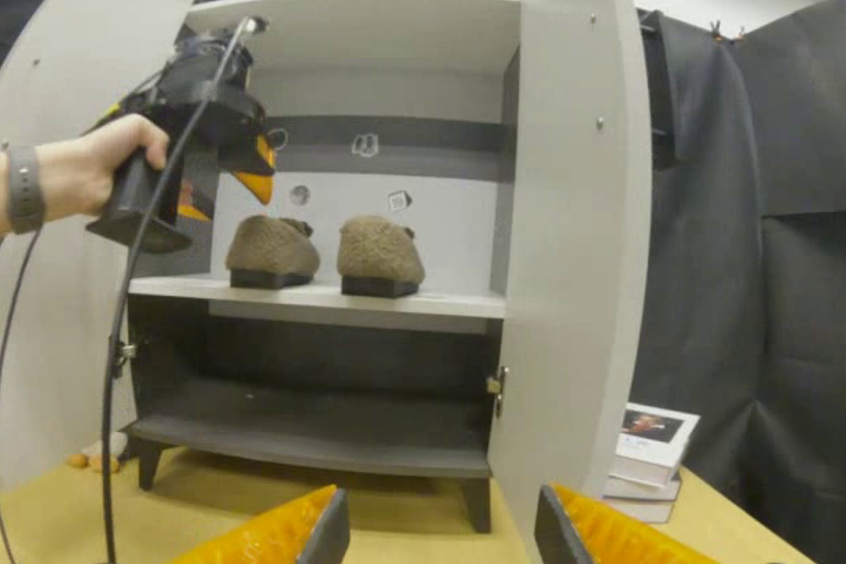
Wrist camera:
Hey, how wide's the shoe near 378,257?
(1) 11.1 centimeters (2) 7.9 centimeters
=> 2
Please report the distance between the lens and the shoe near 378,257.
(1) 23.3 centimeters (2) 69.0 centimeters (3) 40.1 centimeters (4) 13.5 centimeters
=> 3
